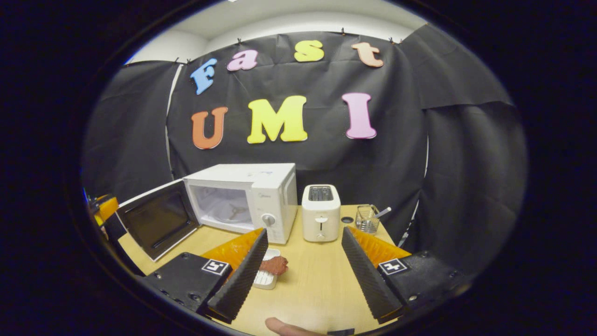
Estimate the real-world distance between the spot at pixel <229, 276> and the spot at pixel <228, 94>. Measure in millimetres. 1083 millimetres
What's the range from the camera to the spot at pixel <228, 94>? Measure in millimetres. 796 millimetres
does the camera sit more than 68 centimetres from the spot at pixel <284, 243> Nope
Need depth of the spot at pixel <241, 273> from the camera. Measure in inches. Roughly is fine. 3 inches
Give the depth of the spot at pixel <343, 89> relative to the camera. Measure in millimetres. 747 millimetres
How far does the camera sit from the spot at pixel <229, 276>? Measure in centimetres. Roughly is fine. 6 centimetres
